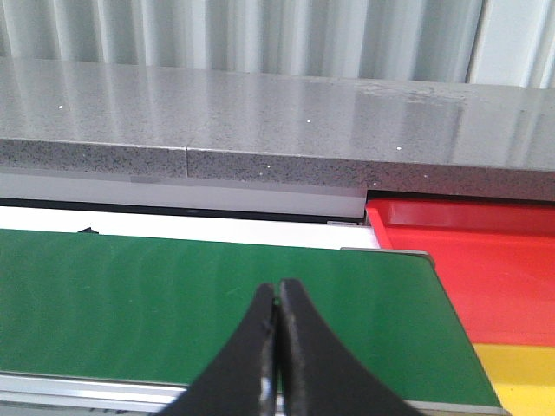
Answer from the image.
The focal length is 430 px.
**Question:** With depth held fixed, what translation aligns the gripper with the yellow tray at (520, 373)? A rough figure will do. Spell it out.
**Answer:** right by one hundred eighty-three millimetres, down by one hundred sixty-nine millimetres

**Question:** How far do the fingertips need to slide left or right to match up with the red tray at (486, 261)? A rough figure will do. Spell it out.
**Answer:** right by two hundred thirty-four millimetres

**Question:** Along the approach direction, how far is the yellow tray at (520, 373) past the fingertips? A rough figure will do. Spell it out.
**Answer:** one hundred sixty-three millimetres

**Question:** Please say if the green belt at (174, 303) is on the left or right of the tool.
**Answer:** left

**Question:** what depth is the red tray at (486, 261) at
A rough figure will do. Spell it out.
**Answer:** four hundred eighty-eight millimetres

